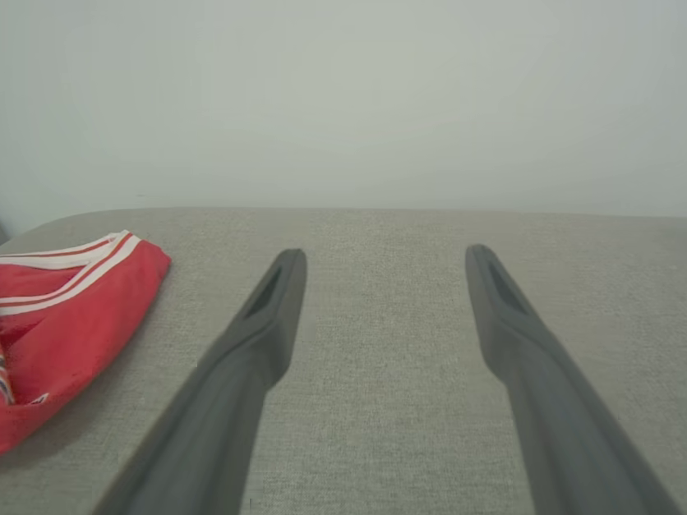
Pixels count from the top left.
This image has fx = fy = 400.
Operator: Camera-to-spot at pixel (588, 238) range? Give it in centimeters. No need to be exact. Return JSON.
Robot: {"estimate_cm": 38}
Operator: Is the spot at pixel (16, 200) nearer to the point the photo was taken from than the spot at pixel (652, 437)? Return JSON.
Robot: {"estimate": false}
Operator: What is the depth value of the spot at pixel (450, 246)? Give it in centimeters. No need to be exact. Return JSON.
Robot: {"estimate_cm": 38}
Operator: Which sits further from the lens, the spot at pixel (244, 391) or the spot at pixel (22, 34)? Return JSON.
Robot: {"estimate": "spot at pixel (22, 34)"}
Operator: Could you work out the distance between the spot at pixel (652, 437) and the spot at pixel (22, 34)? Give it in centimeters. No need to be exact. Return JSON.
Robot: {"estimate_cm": 83}
